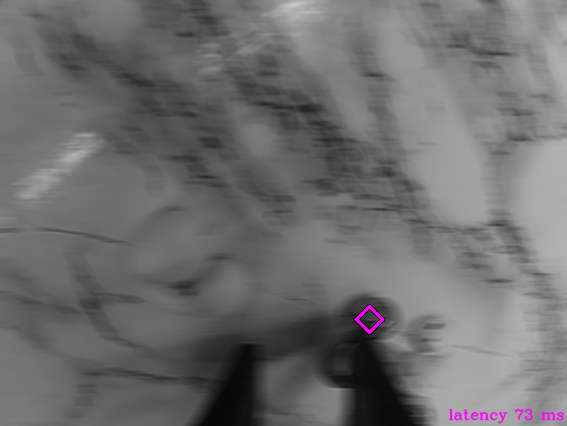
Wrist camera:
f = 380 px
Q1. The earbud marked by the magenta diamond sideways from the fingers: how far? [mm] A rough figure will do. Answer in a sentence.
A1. Compared with the fingertips, the earbud marked by the magenta diamond sits off to the side by 23 mm to the right.

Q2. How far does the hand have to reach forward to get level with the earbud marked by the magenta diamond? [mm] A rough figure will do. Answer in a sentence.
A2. The gripper's remaining advance to be level with the earbud marked by the magenta diamond is 13 mm.

